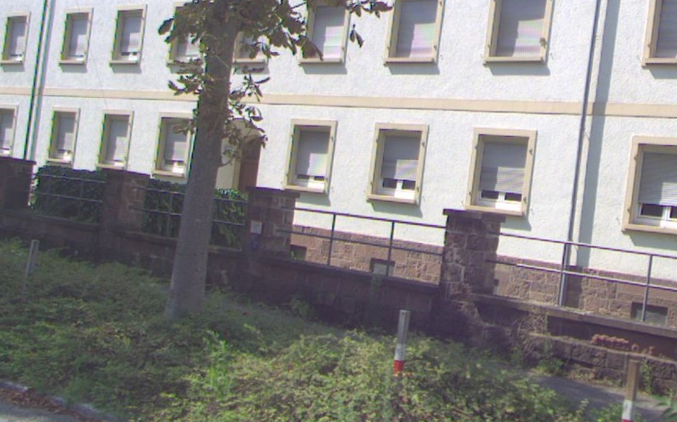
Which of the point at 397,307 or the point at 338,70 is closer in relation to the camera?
the point at 397,307

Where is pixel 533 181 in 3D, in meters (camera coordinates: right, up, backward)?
(3.86, 0.57, -16.13)

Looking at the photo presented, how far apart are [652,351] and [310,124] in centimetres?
1346

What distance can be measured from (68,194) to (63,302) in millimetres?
9420

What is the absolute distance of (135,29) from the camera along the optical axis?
2612 centimetres

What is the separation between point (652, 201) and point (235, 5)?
33.3 feet

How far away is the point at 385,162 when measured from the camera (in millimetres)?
19066

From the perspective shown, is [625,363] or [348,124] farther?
[348,124]

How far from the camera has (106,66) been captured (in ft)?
87.5

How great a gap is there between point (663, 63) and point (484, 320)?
293 inches

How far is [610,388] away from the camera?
8.33 meters

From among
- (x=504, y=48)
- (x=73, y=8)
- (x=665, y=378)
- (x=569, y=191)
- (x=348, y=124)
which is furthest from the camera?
(x=73, y=8)

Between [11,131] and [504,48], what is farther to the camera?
[11,131]

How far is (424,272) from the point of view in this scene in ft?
58.3

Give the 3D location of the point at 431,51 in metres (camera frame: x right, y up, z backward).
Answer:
(2.08, 3.38, -18.41)

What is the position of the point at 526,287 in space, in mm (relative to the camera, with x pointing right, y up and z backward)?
(3684, -1448, -16013)

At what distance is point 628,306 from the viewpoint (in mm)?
14499

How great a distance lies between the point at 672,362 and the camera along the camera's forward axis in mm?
7974

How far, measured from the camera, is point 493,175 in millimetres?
17037

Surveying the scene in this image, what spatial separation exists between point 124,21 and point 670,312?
18.8 meters

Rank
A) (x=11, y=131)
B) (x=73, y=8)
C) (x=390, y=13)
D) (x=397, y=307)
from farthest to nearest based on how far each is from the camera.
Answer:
1. (x=11, y=131)
2. (x=73, y=8)
3. (x=397, y=307)
4. (x=390, y=13)

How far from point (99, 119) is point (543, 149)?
15323mm

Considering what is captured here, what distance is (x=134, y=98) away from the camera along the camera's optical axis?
25600 mm
